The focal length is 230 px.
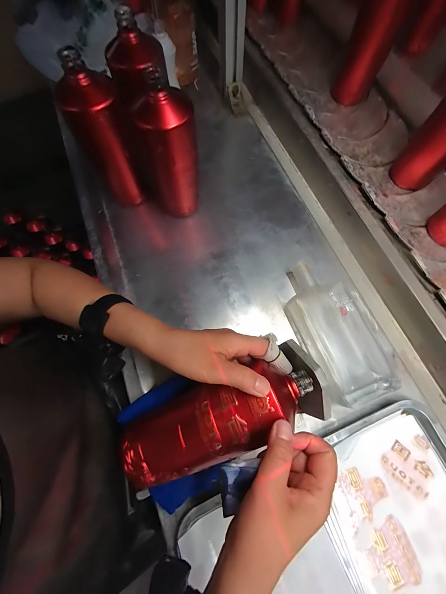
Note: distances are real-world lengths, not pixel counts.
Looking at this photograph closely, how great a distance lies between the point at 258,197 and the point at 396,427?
1.533ft

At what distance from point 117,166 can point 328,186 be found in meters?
0.429

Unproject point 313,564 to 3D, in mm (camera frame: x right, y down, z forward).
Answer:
(116, 346, 302)

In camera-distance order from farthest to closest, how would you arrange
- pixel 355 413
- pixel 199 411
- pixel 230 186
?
pixel 230 186 > pixel 355 413 > pixel 199 411

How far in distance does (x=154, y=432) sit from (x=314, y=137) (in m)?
0.627

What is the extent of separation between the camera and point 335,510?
31.4 cm

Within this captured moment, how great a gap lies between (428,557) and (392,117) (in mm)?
770

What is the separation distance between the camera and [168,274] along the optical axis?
1.376ft

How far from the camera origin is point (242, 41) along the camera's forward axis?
1.709ft

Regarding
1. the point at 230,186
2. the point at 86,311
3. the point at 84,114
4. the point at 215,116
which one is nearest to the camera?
the point at 86,311

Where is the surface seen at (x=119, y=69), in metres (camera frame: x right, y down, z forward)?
(-0.144, -0.315, 0.323)

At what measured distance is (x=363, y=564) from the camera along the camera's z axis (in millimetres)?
297

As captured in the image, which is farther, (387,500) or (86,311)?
(387,500)

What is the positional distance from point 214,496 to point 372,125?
75.9 cm

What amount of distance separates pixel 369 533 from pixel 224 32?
0.945 m

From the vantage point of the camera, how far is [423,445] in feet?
1.104

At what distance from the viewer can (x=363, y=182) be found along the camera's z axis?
17.89 inches

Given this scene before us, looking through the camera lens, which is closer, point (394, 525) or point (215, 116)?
point (394, 525)

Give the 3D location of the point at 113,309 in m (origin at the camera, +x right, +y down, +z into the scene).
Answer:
(-0.128, 0.015, 0.273)

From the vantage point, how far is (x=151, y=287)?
41.1 cm

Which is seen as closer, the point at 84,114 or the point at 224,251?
the point at 84,114

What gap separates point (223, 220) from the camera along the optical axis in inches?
18.22

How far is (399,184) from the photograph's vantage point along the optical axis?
1.514ft
